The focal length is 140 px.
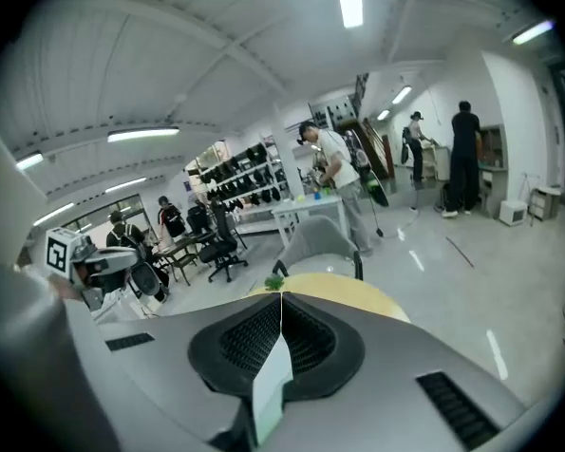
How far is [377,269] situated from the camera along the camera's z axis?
51.94 inches

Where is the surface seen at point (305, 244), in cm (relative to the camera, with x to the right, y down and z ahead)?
(16.0, 13.1, 100.0)

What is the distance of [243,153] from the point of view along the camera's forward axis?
253.0cm

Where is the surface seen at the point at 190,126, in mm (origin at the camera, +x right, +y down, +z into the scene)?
(-1923, -2043, 2330)

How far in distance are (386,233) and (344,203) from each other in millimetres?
1030

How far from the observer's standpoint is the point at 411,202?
7.145 feet

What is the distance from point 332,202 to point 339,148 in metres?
0.522

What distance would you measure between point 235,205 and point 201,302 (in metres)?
2.097

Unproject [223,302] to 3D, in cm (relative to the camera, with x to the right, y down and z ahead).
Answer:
(-69.7, 90.5, 153.1)

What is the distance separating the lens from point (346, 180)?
126.2 cm

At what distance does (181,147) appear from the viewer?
10.388ft

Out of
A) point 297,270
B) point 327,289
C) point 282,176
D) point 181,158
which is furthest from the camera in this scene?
point 181,158

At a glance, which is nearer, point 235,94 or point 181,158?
point 235,94

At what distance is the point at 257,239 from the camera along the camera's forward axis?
3071 mm

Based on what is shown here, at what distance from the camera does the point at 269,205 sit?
2839 millimetres

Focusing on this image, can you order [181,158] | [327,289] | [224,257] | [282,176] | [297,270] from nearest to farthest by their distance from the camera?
[327,289] < [297,270] < [224,257] < [282,176] < [181,158]

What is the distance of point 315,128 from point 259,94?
1.958 metres

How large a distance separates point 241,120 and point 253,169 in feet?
4.182

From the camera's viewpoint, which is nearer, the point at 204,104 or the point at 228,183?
the point at 204,104

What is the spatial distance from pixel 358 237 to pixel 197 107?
10.884ft

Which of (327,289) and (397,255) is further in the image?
(397,255)

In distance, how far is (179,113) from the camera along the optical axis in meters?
1.854

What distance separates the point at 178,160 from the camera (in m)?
3.693
